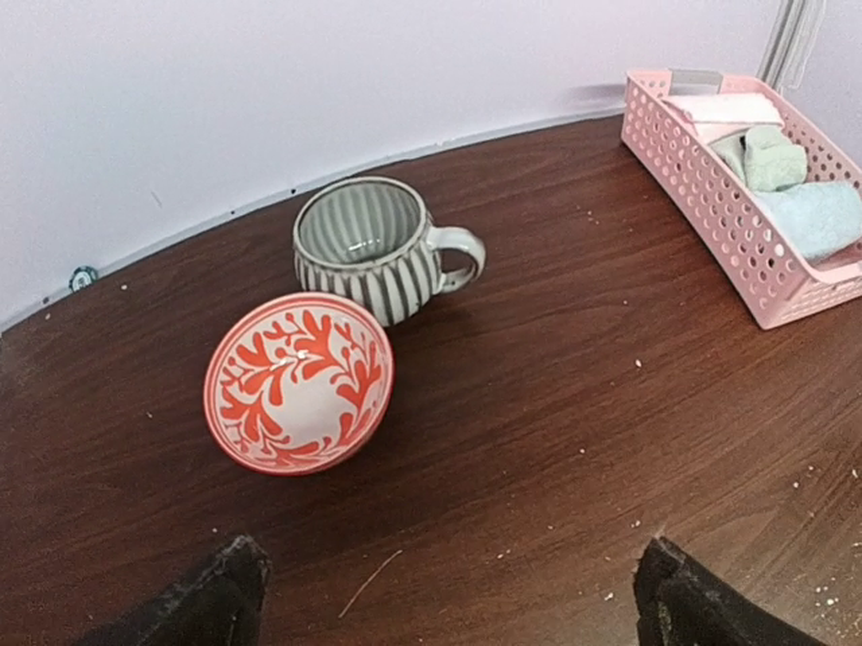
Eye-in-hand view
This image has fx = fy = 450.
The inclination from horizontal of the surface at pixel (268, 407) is 32°.
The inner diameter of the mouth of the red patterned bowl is 106 millimeters.
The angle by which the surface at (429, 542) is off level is 0°.
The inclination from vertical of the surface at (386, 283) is 15°.
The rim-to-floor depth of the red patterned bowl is 45 millimeters.
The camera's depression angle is 56°.
